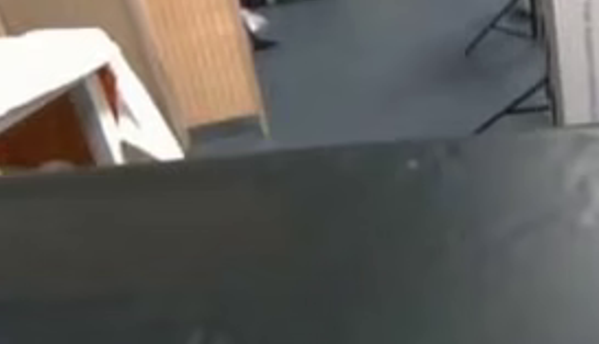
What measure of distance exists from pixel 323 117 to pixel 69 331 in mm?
2629

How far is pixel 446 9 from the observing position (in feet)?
13.505

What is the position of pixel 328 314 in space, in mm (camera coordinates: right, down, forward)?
(17, 80, 404)

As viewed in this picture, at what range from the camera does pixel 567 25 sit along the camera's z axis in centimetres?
116.9

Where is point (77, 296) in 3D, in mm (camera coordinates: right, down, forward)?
(-138, 81, 490)

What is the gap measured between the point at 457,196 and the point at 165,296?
20.0 centimetres

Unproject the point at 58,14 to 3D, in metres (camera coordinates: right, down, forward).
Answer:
(-0.710, -0.470, 2.414)

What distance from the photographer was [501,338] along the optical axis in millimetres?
345

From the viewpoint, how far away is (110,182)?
0.650 metres

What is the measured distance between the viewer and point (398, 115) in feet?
9.496

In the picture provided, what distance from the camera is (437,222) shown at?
462 millimetres

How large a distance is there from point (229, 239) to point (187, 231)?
0.041 m

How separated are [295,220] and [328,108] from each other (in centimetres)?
263.0

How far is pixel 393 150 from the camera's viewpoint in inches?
22.73

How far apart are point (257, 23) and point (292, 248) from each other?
4.175m

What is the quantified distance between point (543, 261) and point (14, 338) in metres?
0.320

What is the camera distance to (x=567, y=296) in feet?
1.177

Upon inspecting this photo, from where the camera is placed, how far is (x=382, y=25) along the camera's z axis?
4113 millimetres
